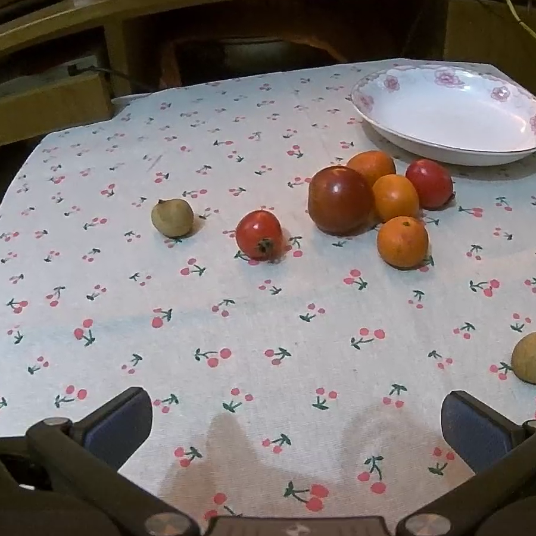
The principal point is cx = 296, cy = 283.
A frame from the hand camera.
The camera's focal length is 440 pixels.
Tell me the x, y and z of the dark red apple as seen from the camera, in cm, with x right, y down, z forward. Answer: (2.8, -5.4, 26.4)
